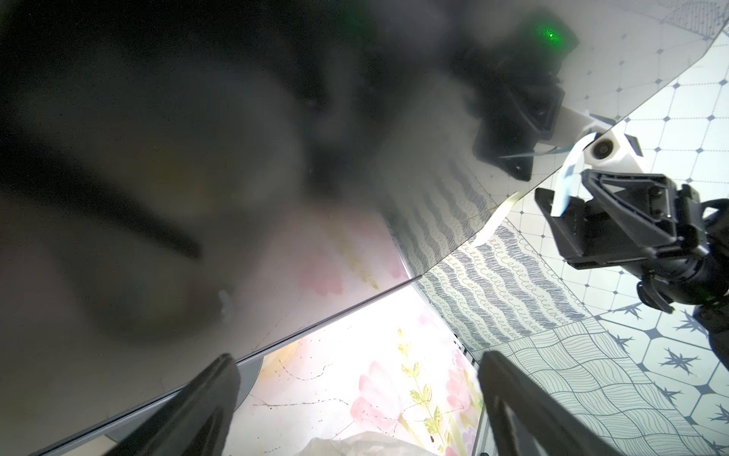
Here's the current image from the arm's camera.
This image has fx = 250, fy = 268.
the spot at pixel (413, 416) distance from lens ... 47.2 cm
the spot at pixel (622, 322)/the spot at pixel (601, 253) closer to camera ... The spot at pixel (601, 253)
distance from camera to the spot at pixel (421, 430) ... 46.5 cm
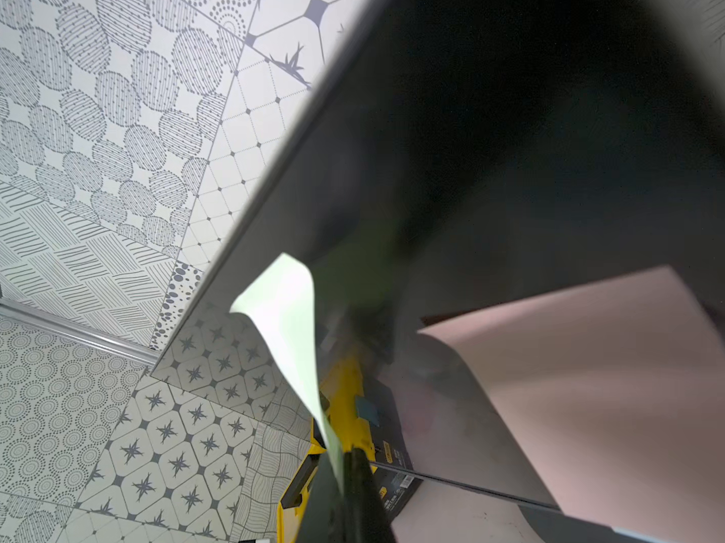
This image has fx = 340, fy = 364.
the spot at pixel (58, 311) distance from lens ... 79.2 cm
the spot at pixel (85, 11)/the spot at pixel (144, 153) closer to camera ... The spot at pixel (85, 11)
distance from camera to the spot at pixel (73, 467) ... 69.9 cm
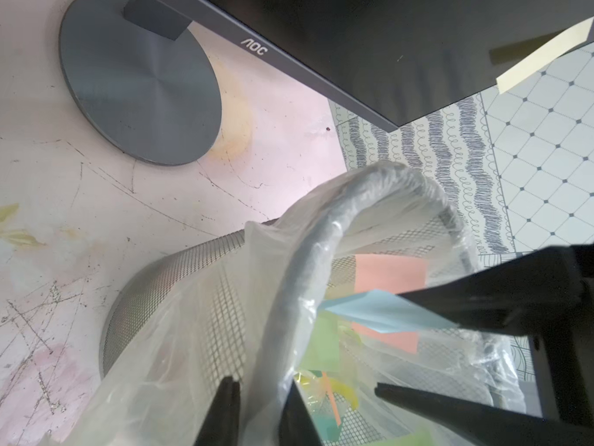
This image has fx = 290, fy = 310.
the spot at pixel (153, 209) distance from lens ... 32.3 cm
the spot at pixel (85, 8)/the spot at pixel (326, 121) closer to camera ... The spot at pixel (85, 8)
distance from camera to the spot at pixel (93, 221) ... 27.1 cm
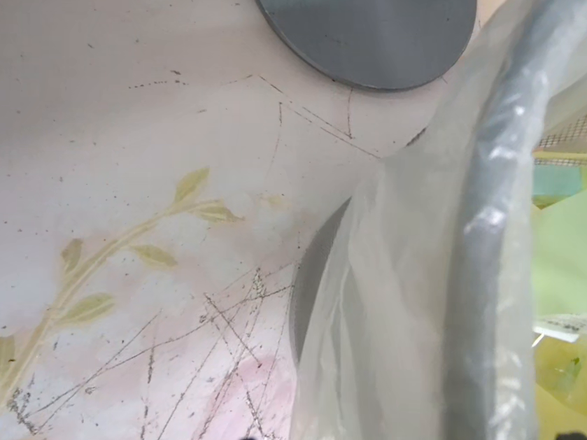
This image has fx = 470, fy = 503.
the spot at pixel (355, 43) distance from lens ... 35.7 cm
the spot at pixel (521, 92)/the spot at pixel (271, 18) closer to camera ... The spot at pixel (521, 92)
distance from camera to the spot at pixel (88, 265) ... 31.6 cm
